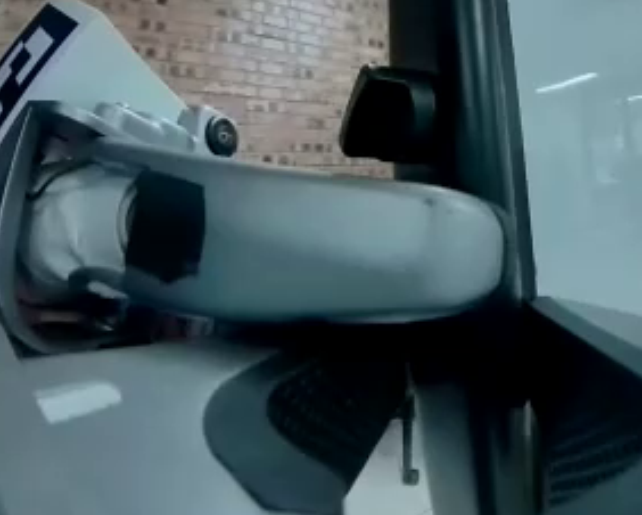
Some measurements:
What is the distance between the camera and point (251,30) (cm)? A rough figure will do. roughly 133 centimetres
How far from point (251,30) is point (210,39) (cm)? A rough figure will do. roughly 18 centimetres
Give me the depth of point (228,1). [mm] roughly 1265 millimetres
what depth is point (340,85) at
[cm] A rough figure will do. roughly 151 centimetres
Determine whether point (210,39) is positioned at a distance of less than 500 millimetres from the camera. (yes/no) no
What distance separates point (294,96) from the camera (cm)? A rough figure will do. roughly 145 centimetres
